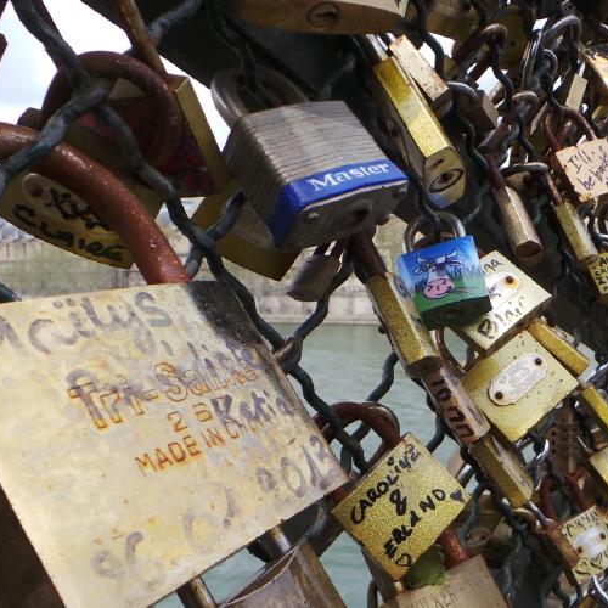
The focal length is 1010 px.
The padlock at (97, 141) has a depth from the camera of 29.5 centimetres.
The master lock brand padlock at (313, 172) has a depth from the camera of 28.6 centimetres.
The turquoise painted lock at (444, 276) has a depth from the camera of 37.0 centimetres.
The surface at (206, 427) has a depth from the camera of 25.5 centimetres.
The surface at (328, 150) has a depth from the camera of 29.5 centimetres.
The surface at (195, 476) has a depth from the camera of 24.7 centimetres.
